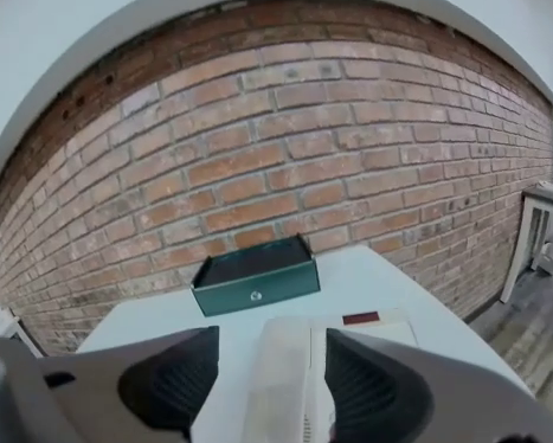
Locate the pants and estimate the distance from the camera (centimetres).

No pants visible.

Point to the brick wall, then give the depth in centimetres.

(277, 142), 40.3 cm

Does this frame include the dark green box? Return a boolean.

True

